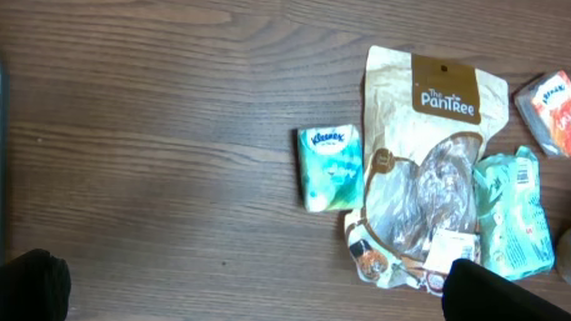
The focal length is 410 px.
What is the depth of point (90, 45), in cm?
36.3
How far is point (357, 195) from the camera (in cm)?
36.2
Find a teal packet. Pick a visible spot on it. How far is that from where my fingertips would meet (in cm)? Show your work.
Where the fingertips would meet: pixel (248, 274), depth ≈ 9.5 cm
Teal packet: pixel (517, 255), depth ≈ 38.6 cm
Forward = object depth − fingertip depth = 38.6 − 9.5 = 29.1 cm
Right of the fingertips ≈ 25.6 cm
Down from the fingertips ≈ 8.6 cm
Total distance = √(forward² + right² + down²) = √(29.1² + 25.6² + 8.6²) = 39.7 cm
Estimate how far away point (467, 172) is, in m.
0.383
